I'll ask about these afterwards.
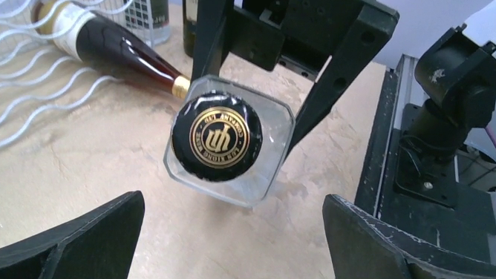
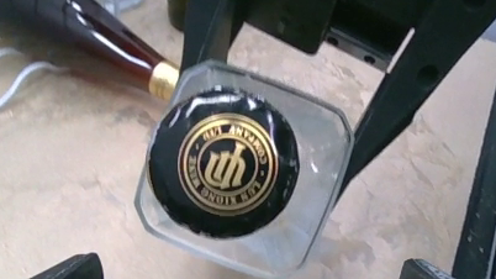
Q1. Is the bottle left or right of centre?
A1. left

